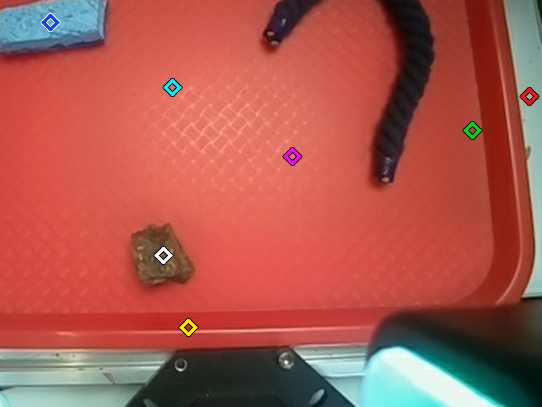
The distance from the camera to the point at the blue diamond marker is 276 millimetres.
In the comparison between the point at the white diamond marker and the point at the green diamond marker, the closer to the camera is the point at the white diamond marker.
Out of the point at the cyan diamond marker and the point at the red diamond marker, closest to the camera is the point at the cyan diamond marker.
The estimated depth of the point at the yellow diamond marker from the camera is 273 millimetres.
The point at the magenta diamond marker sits 307 millimetres from the camera.
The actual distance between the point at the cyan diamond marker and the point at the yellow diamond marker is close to 147 millimetres.
